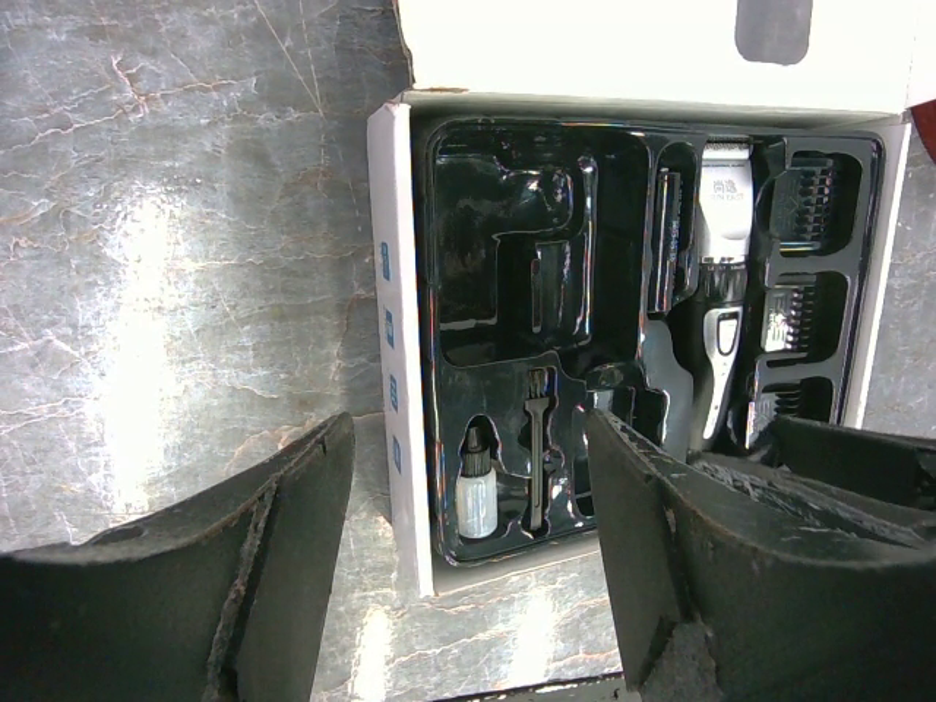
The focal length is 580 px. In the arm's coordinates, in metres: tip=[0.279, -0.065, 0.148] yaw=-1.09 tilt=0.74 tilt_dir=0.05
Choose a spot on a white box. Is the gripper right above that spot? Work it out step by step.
White box: at (606, 57)
Going straight down, the gripper lands at: (391, 354)
Offset right in the image ≈ 0.085 m
Offset up in the image ≈ 0.115 m
Image right, in the arm's axes = (cos(yaw), sin(yaw)) = (cos(-1.09), sin(-1.09)) = (0.462, -0.887)
Image up, in the arm's axes = (-sin(yaw), cos(yaw)) = (0.887, 0.462)
Move = offset right · image right + offset up · image up = 0.085 · (0.462, -0.887) + 0.115 · (0.887, 0.462) = (0.141, -0.022) m
Goal = tip + move = (0.279, -0.065) + (0.141, -0.022) = (0.420, -0.087) m
Distance to move = √(0.141² + (-0.022)²) = 0.143 m
Lined up (within 0.02 m)? 0.143 ≥ 0.02, so no
